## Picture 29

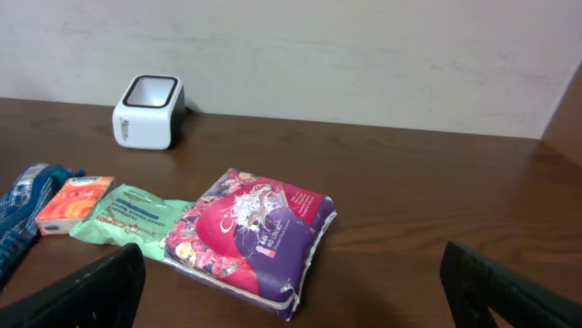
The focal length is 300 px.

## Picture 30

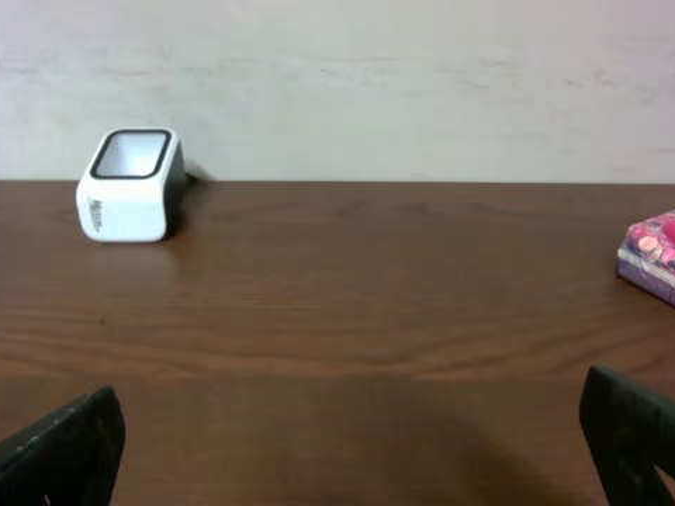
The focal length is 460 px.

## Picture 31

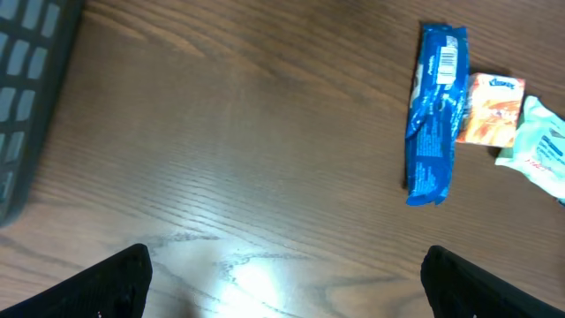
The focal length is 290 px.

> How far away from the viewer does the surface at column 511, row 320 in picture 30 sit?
37.0 cm
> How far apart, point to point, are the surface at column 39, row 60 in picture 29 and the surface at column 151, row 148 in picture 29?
32.8 cm
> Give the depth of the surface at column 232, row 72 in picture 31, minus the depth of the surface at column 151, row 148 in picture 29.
-16.3 cm
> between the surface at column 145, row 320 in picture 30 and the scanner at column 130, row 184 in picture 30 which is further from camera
the scanner at column 130, row 184 in picture 30
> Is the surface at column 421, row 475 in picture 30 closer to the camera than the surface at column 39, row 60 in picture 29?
yes
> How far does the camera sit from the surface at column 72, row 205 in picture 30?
54.2 cm
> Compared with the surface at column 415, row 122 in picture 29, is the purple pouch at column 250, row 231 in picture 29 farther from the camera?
no
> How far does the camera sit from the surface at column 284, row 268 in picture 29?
23.3 cm
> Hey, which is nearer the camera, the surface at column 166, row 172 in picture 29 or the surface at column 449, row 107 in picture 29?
the surface at column 166, row 172 in picture 29
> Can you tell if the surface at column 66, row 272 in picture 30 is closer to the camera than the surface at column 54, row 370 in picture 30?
no
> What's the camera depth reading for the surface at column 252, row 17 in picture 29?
51.5 cm
